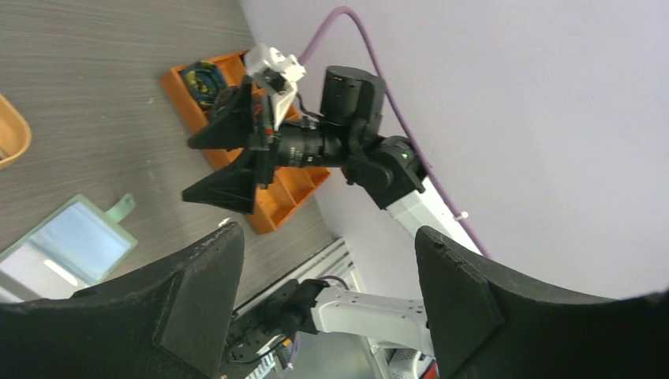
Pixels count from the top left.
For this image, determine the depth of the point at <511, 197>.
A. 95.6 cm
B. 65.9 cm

B. 65.9 cm

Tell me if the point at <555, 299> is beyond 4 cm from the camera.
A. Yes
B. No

A. Yes

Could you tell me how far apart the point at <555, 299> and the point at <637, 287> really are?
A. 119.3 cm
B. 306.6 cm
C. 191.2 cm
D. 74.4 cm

D. 74.4 cm

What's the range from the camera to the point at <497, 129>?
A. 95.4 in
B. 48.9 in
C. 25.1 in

C. 25.1 in

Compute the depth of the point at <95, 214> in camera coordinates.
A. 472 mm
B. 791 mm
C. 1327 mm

A. 472 mm

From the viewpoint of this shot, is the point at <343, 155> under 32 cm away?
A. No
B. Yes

A. No

